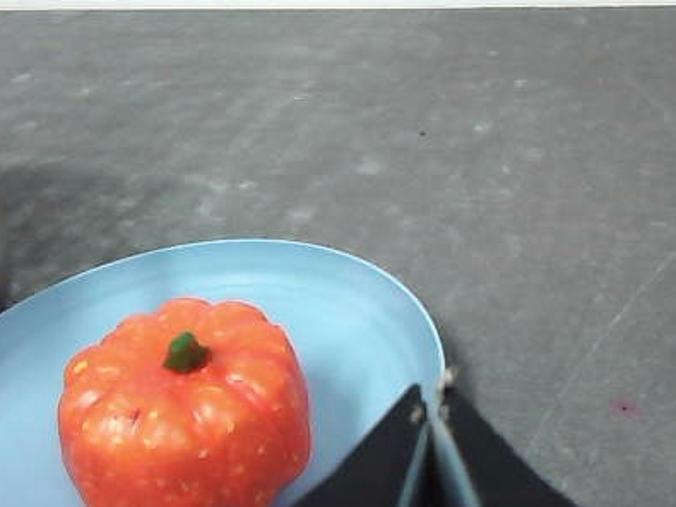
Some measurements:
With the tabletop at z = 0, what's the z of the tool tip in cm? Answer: 12.0 cm.
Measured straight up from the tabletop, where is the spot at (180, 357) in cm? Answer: 6.1 cm.
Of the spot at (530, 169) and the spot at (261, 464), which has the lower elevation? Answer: The spot at (530, 169).
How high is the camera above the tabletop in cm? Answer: 21.6 cm.
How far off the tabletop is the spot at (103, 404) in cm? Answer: 5.6 cm.
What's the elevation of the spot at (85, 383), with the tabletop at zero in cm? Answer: 5.7 cm.
